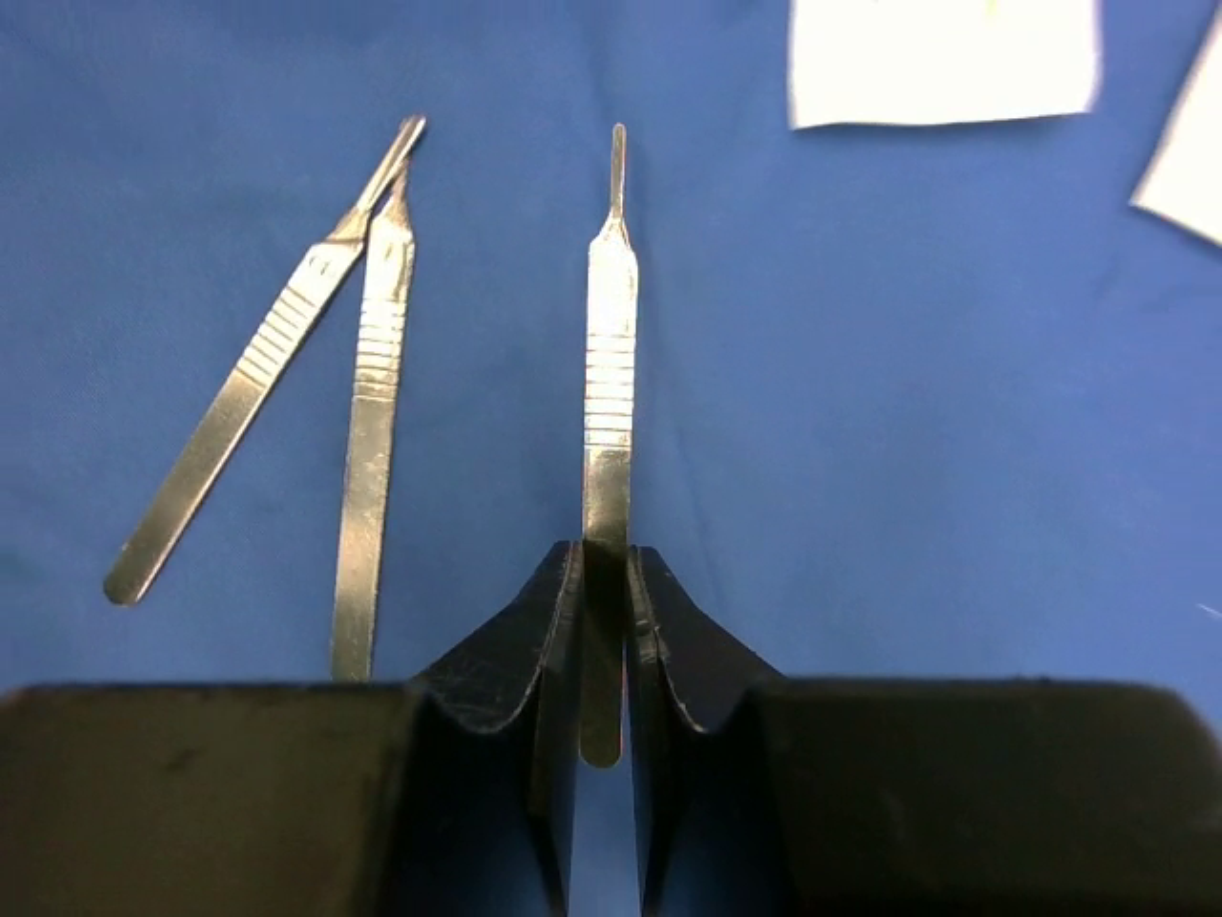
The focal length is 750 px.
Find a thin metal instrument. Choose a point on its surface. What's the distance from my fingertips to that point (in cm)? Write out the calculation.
Where the fingertips would meet: at (592, 550), depth ≈ 14.9 cm
Thin metal instrument: at (308, 295), depth ≈ 16.1 cm
Forward = object depth - fingertip depth = 16.1 - 14.9 = 1.2 cm
Right of the fingertips ≈ -6.1 cm
Down from the fingertips ≈ -5.3 cm
Distance = √(forward² + right² + down²) = √(1.2² + (-6.1)² + (-5.3)²) = 8.2 cm
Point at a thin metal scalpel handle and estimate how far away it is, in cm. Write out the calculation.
Position in the image: (613, 262)
Edges: (598, 764), (618, 125)
Size in pixels = √((618 - 598)² + (764 - 125)²) = 639 px
Real size ≈ 13.5 cm
Depth = focal length · real size / size in pixels = 750 · 13.5 / 639 = 15.8 cm
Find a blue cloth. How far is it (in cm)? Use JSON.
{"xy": [930, 373], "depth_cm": 16.3}
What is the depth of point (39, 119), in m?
0.159
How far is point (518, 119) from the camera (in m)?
0.160
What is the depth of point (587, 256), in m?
0.161
